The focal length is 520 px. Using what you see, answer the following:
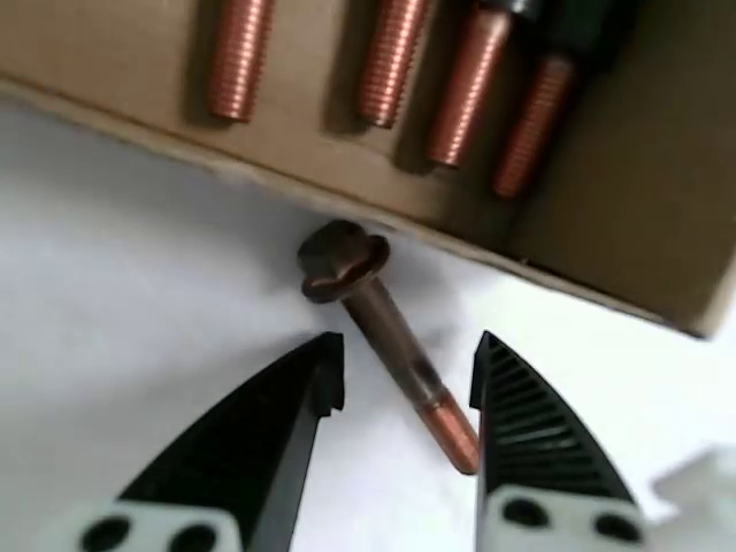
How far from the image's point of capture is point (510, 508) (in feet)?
0.247

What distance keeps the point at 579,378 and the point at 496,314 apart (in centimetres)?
3.3

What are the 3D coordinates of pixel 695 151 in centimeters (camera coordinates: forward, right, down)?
(8.8, 5.5, -2.1)

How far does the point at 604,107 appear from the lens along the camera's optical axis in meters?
0.110

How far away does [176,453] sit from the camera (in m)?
0.090

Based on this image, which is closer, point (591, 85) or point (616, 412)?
point (591, 85)

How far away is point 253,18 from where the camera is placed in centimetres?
10.1

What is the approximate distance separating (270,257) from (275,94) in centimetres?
3.6

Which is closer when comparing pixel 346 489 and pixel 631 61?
pixel 631 61

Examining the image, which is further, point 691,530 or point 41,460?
point 691,530

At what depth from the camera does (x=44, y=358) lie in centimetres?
11.3

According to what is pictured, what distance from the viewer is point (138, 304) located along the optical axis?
4.55 inches

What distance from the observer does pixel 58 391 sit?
0.115 m

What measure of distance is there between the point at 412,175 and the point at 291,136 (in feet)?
0.095

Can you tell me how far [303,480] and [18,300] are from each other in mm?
71

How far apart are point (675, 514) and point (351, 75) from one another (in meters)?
0.164

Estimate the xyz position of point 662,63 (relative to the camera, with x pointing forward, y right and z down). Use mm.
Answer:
(99, 56, -40)

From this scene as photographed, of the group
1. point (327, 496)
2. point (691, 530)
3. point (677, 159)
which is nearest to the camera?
point (677, 159)

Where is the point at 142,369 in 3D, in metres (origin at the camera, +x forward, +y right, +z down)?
(0.118, -0.051, 0.022)

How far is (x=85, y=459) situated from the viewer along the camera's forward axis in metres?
0.120

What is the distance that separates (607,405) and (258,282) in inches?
4.14

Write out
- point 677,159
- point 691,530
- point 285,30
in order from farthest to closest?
point 691,530 > point 285,30 > point 677,159

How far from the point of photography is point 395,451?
0.137 m
